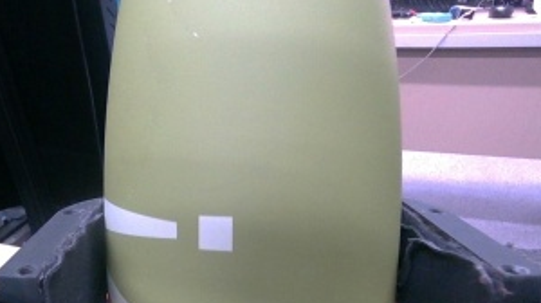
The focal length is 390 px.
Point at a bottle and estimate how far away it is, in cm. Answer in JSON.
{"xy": [253, 199], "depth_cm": 6.6}
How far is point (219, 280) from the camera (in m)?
0.07
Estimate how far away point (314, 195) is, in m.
0.07
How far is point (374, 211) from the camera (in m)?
0.07
